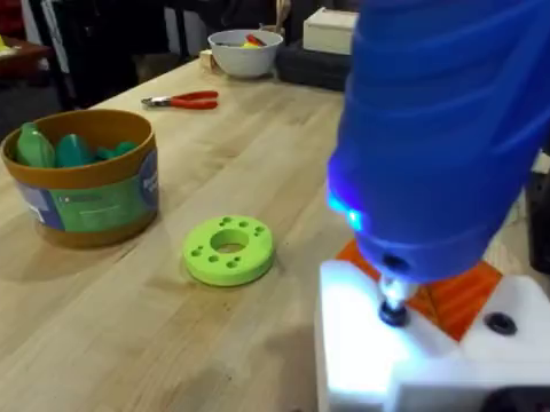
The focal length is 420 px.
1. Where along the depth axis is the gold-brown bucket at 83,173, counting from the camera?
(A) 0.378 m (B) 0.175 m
A
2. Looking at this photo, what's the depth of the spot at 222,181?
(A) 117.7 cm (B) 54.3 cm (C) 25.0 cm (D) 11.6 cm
B
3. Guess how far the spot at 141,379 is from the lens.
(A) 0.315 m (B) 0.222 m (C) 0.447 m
A
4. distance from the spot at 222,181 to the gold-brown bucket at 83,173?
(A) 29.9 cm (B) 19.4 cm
B
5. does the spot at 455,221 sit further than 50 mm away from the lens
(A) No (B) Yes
B
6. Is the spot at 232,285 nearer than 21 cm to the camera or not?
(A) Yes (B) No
B
